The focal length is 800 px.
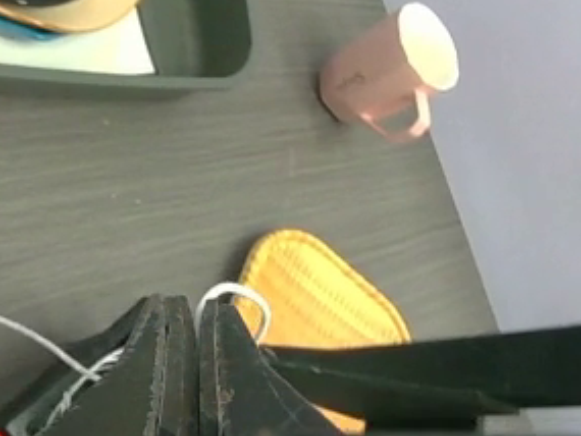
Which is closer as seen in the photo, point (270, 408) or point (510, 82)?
point (270, 408)

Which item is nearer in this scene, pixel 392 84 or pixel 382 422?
pixel 382 422

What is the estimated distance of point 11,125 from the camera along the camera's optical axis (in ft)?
1.725

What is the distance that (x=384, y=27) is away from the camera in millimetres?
716

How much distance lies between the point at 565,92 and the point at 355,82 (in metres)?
0.243

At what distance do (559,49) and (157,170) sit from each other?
0.460 m

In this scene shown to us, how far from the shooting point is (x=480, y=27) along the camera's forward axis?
892 millimetres

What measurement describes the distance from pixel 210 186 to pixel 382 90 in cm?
18.8

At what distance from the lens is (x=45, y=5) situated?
1.617ft

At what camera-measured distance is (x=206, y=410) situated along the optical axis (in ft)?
0.296

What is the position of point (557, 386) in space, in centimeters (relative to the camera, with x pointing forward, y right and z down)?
(23.3, 7.4, 4.7)

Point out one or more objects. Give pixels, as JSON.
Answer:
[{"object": "white cable", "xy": [251, 296]}]

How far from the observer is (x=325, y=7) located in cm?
82.8

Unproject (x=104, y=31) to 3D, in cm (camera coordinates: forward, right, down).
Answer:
(55.3, -13.1, -13.1)

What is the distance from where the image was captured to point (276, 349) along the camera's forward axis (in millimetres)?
258

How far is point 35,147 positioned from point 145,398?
0.476 metres

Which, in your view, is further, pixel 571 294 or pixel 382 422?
pixel 571 294

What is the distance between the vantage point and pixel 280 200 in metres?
0.692
